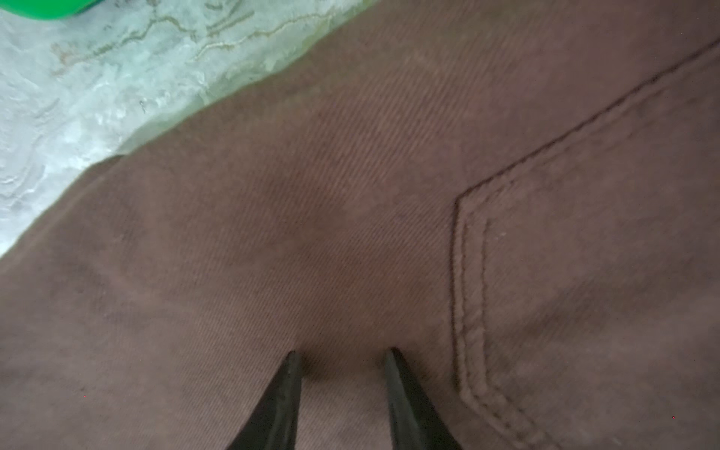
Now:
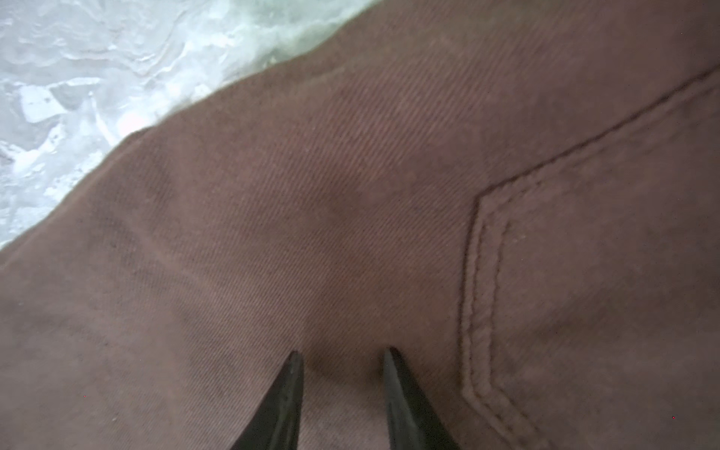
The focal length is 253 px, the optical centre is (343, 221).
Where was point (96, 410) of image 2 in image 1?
out of view
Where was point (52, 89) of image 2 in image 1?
out of view
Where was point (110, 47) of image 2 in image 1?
out of view
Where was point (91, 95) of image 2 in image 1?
out of view
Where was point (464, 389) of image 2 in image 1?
moved
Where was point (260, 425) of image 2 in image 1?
on the gripper
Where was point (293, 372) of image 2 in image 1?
on the gripper
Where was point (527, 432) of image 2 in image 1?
moved
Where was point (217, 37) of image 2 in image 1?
[75, 160]
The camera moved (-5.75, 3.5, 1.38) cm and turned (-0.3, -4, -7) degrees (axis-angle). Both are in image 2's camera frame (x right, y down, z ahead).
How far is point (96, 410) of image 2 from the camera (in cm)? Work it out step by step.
In image 1: out of view, so can't triangulate
Estimated depth ≈ 12.3 cm
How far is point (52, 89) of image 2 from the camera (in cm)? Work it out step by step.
In image 1: out of view, so can't triangulate
Estimated depth ≈ 13.9 cm
